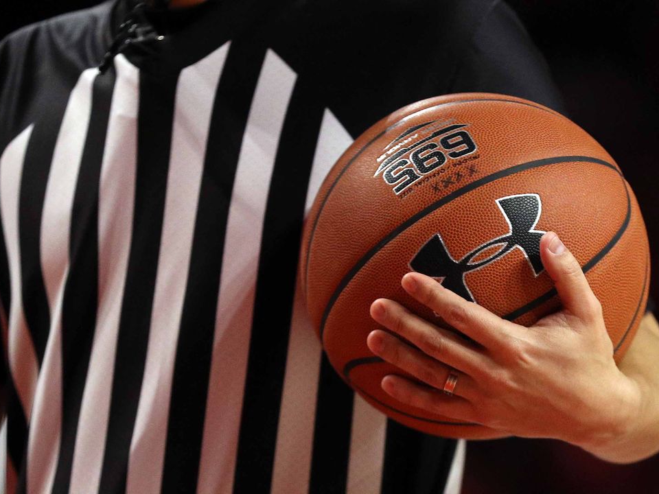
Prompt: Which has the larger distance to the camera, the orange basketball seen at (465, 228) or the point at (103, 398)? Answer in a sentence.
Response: My answer is the point at (103, 398).

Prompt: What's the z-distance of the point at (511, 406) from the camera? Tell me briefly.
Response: Looks like 70.4 cm.

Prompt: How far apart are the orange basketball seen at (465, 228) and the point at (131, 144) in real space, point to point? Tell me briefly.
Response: About 36.1 cm.

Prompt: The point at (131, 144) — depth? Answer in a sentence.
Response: The camera is 92.0 cm from the point at (131, 144).

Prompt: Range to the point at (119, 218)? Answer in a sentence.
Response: I'd estimate 91.4 cm.

